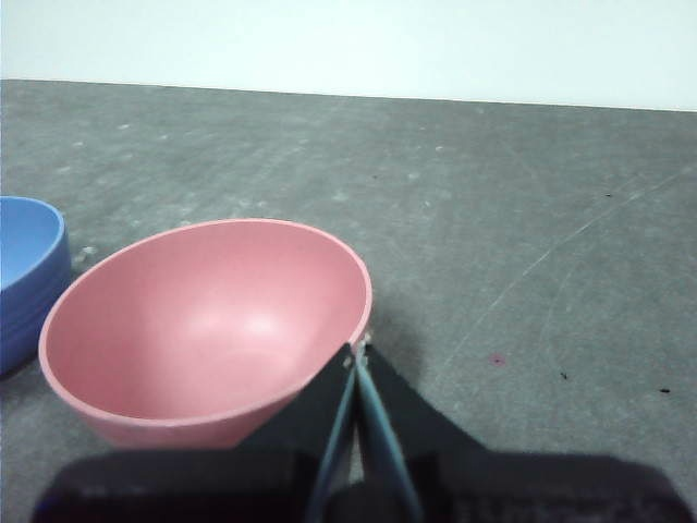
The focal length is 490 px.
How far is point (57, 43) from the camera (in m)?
0.828
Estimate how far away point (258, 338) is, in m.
0.291
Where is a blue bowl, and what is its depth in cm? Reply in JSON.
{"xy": [27, 282], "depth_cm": 25.7}
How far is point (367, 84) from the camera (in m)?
0.750
